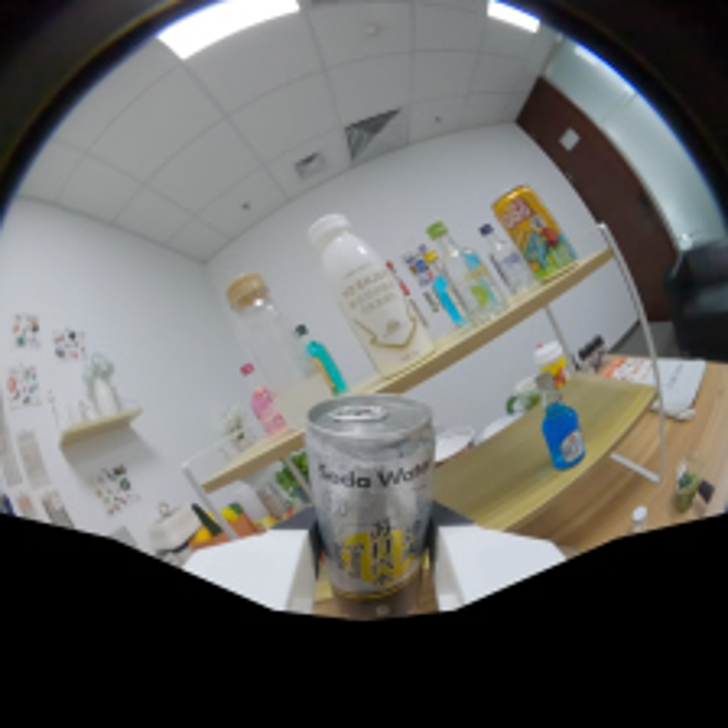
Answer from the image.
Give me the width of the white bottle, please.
Approx. 4.9cm
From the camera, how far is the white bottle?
Approx. 21.3cm
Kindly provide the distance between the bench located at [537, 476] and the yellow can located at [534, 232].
Approx. 24.0cm
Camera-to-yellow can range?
Approx. 20.3cm
